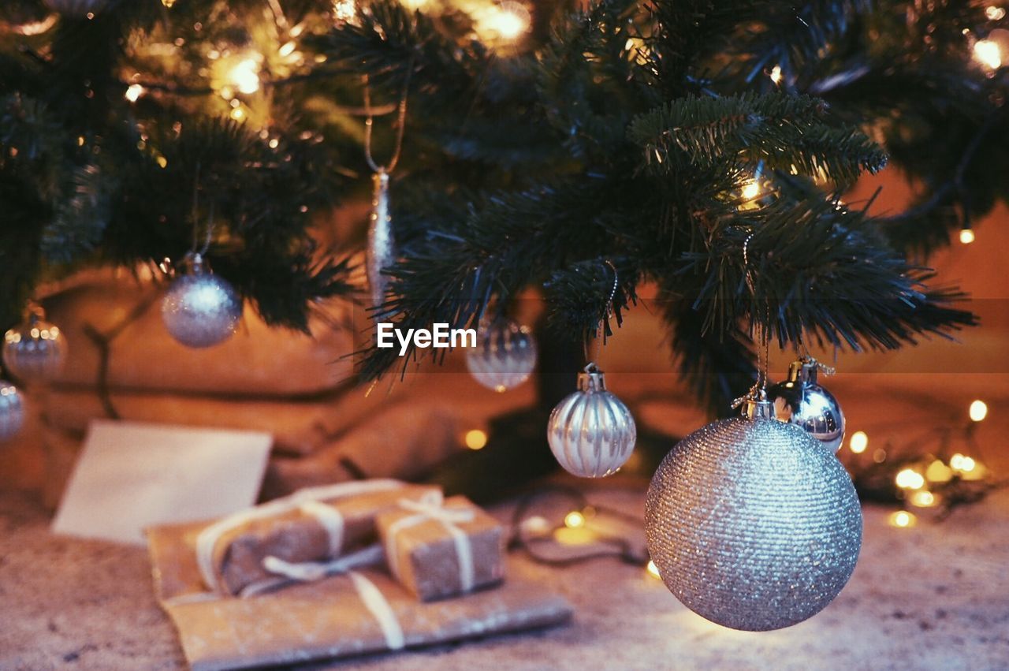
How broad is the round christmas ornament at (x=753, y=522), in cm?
8.0
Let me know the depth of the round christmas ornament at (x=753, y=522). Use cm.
46.0
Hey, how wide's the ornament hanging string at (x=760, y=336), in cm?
0.5
